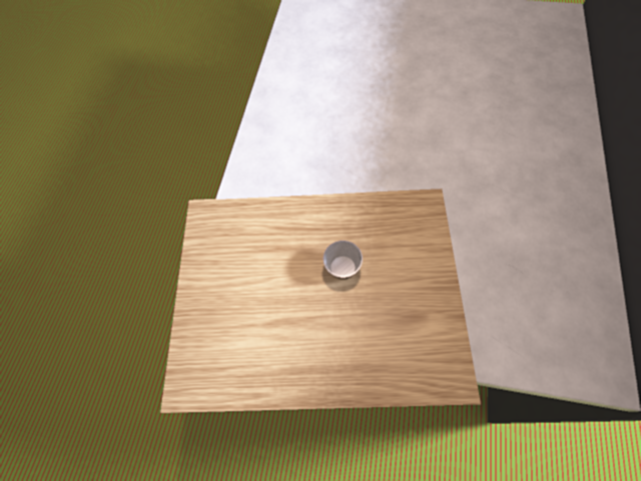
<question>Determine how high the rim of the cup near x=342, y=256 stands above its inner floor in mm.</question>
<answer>46 millimeters</answer>
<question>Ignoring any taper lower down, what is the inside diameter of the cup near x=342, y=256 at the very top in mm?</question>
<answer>66 millimeters</answer>
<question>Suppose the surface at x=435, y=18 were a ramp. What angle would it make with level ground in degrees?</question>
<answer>0 degrees</answer>
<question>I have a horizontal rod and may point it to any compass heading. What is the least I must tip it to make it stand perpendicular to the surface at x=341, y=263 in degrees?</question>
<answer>88 degrees</answer>
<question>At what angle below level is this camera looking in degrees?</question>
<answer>65 degrees</answer>
